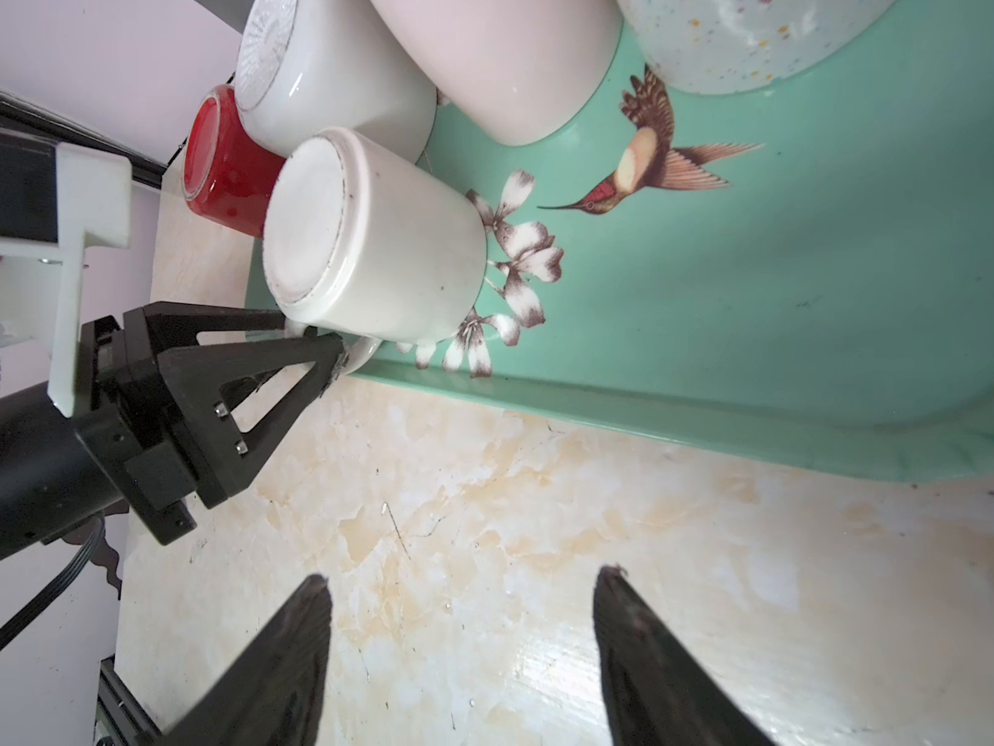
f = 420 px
Is it false that the red mug at (229, 177) sits right of the photo's centre?
Yes.
If someone wants to set a spoon beside the red mug at (229, 177) on the same side as the gripper, which side, left or right, in the camera's view should they use?
Right.
If I flick the green tray at (825, 317) sideways toward whichever left-or-right border of the image is farthest, does it go left or right?
Left.
